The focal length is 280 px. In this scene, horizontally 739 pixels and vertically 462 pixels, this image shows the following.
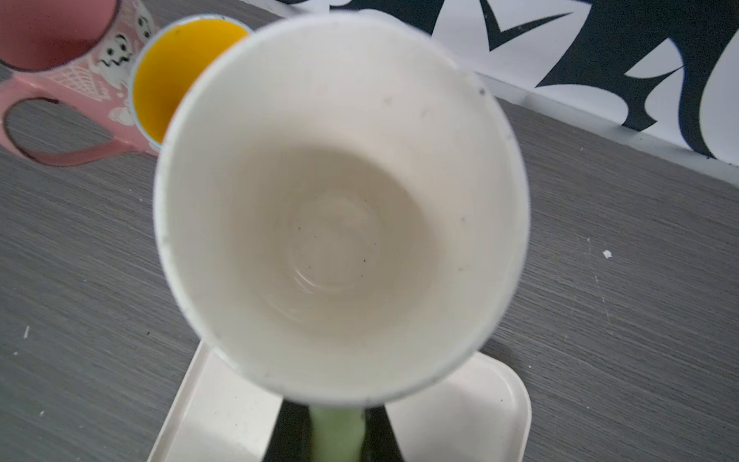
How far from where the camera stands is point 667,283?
272 mm

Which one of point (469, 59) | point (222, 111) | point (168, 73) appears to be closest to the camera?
point (222, 111)

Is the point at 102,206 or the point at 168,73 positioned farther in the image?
the point at 102,206

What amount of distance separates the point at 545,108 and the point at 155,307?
1.414 feet

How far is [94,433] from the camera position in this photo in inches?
8.62

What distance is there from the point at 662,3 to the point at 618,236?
0.173 meters

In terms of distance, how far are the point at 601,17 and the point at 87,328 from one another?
0.508 m

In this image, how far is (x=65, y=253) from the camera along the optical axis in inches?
9.48

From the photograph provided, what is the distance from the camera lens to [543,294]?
0.861 ft

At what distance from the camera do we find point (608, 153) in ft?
0.951

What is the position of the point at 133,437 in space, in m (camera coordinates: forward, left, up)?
(0.221, 0.200, -0.164)

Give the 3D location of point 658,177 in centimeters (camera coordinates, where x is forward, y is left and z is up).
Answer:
(28.9, -27.8, 4.9)

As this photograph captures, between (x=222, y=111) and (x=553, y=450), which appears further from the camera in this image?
(x=553, y=450)

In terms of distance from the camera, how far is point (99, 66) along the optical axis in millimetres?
156

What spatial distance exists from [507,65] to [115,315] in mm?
448

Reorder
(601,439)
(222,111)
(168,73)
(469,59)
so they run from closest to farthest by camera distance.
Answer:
(222,111), (168,73), (601,439), (469,59)

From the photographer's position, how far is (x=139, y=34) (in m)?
0.169

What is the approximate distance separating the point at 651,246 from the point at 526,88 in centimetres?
18.7

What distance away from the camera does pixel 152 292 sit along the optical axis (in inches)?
9.46

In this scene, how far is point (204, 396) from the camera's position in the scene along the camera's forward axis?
227 mm

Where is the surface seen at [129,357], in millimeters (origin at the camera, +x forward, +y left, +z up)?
(231, 213, -105)

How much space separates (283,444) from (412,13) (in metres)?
0.345

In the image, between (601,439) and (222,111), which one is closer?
(222,111)
